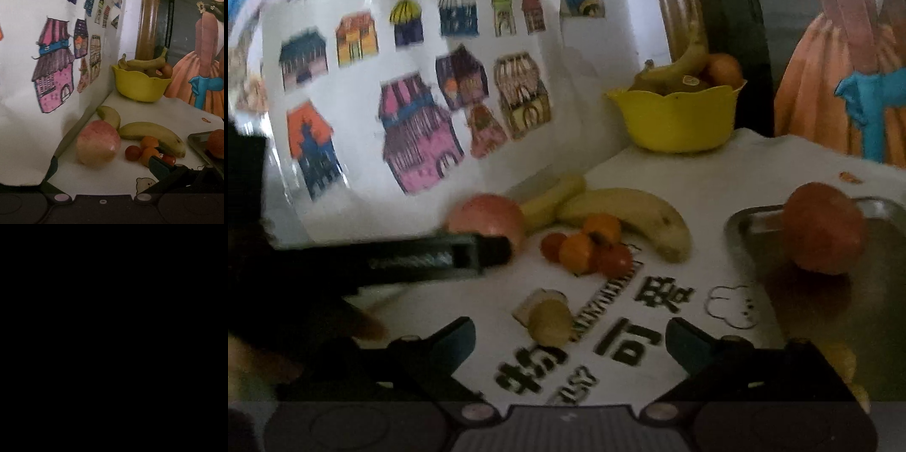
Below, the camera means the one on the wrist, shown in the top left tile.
How much greater is the camera distance to point column 95, row 9 than to the white table located at column 82, row 181 (millimetres)?
About 54 millimetres further away.
Please determine whether point column 123, row 21 is closer to the camera than point column 151, row 179.
No.
Need depth of the pink apple located at column 98, row 142 from the camera. Use millimetres.
The depth is 162 millimetres.
what depth is point column 109, row 103 at
Use millimetres.
Close to 416 millimetres.
